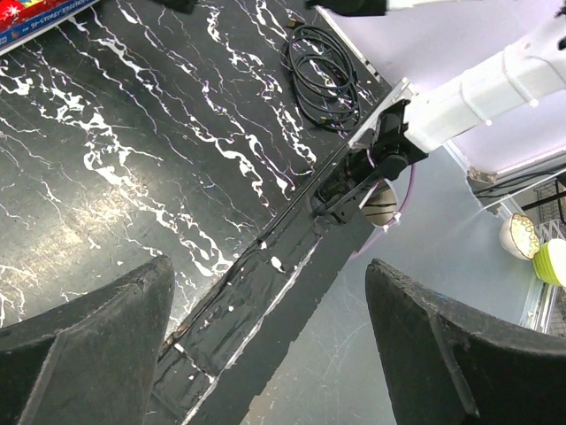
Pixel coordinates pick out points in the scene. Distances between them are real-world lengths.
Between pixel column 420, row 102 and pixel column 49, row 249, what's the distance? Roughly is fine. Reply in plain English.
Just about 47cm.
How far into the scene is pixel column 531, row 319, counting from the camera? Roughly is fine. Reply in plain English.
That's 79cm.
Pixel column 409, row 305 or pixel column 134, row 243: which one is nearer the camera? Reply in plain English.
Pixel column 409, row 305, by the look of it.
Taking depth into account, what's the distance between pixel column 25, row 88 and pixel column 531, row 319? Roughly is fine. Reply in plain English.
roughly 96cm
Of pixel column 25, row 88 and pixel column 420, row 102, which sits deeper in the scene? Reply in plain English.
Pixel column 420, row 102 lies farther out.
